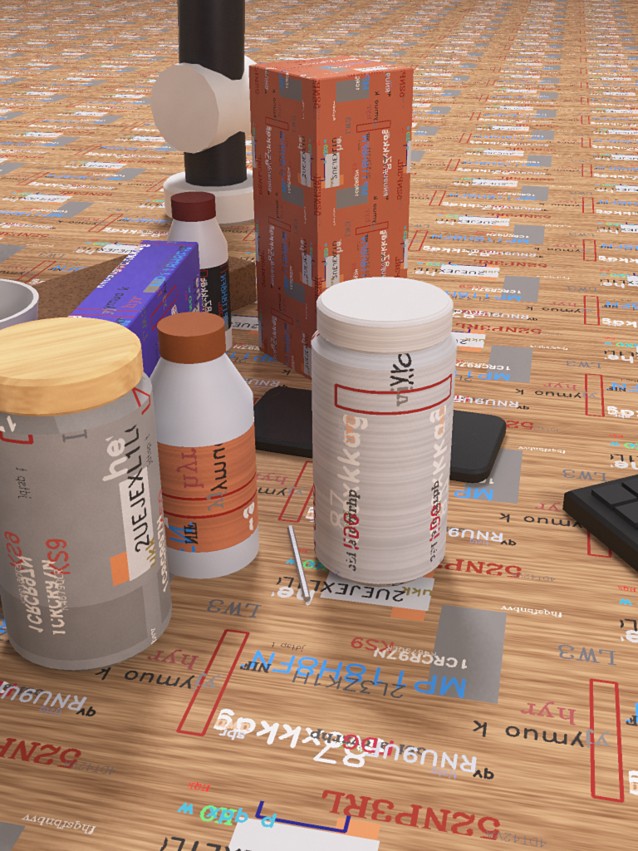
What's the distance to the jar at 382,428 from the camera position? Looks like 442 millimetres.
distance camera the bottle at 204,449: The bottle at 204,449 sits about 463 millimetres away.
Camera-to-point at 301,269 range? I'd estimate 666 millimetres.
